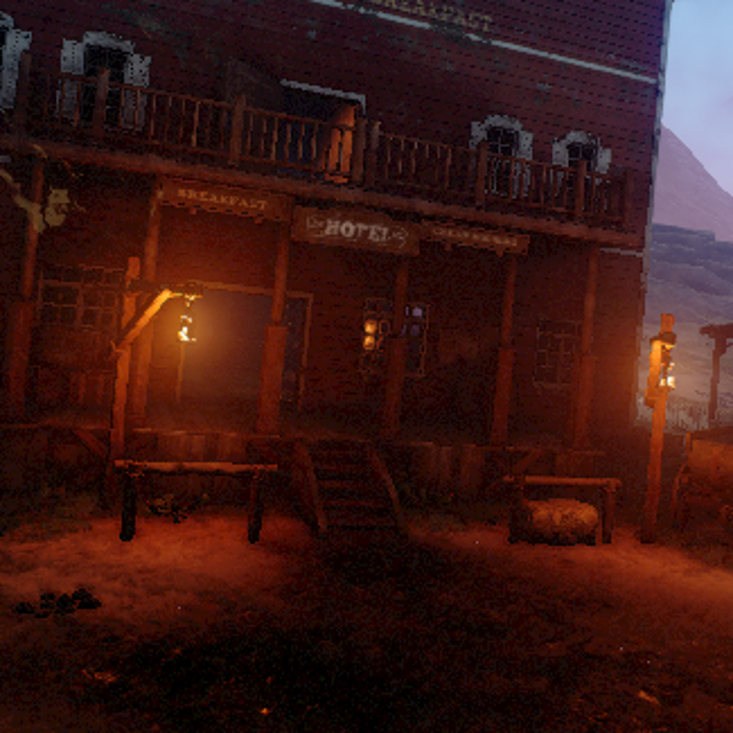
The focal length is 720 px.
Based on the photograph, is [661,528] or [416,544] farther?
[661,528]

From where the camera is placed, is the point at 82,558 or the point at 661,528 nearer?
the point at 82,558

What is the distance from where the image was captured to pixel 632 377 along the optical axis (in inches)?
656

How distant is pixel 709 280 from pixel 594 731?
206ft

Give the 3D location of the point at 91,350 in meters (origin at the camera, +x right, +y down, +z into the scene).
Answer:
(-4.48, -0.29, 11.62)

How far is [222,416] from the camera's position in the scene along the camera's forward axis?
1245cm

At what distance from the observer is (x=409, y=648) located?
663 cm

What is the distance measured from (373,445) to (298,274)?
3.95 m

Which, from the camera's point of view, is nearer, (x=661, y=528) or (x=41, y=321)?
(x=661, y=528)

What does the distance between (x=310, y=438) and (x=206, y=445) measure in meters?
1.57

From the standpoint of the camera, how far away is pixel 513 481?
1025 cm

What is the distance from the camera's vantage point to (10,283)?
40.1ft

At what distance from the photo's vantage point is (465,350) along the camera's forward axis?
49.9ft

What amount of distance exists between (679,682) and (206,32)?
40.5 feet

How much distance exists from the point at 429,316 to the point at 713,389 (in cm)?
1166

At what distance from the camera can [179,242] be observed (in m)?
13.1

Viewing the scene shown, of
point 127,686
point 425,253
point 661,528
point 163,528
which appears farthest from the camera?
point 425,253

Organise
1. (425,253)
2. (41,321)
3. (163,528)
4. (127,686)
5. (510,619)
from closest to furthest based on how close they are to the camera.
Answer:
1. (127,686)
2. (510,619)
3. (163,528)
4. (41,321)
5. (425,253)

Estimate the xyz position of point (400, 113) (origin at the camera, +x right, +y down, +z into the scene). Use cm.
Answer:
(67, -517, 1429)

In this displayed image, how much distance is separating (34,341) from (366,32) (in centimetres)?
858

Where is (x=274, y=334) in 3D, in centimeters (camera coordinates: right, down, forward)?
(-144, -52, 1103)

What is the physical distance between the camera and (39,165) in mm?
9766

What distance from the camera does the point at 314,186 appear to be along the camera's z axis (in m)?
10.5
